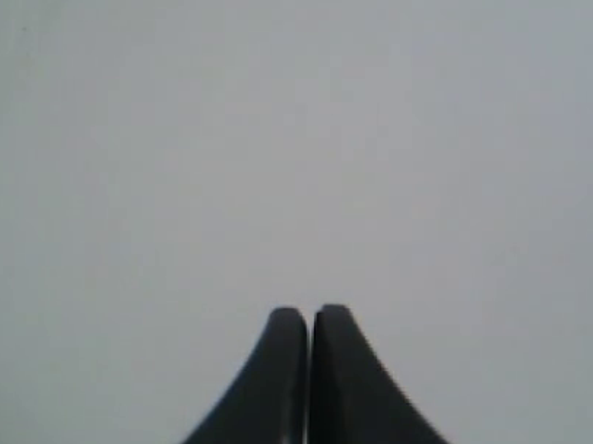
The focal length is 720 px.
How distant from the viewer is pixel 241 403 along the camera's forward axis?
0.285 feet

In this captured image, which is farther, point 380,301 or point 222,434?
point 380,301

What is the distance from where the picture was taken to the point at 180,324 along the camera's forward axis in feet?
1.071

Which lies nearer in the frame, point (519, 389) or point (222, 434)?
point (222, 434)

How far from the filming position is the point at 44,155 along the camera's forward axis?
334 millimetres

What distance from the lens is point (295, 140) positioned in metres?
0.334

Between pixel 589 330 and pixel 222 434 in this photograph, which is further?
pixel 589 330

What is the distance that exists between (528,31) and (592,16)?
0.032 meters

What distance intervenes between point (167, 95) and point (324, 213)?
0.092 metres

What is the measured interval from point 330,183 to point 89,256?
0.114m

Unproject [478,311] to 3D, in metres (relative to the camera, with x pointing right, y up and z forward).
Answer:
(0.083, -0.041, 0.329)

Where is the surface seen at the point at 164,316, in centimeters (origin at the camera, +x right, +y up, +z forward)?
(-5.9, -4.2, 32.7)

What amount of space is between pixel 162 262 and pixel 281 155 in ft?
0.237

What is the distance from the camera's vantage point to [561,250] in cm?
33.2

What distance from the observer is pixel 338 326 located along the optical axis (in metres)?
0.112

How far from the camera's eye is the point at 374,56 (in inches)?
13.31

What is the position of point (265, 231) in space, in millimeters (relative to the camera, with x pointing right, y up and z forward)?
(-14, -4, 331)

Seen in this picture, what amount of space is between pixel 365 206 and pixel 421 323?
5.8cm

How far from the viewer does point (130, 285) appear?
12.91 inches

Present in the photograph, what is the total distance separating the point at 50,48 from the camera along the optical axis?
13.31 inches

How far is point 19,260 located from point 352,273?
149mm
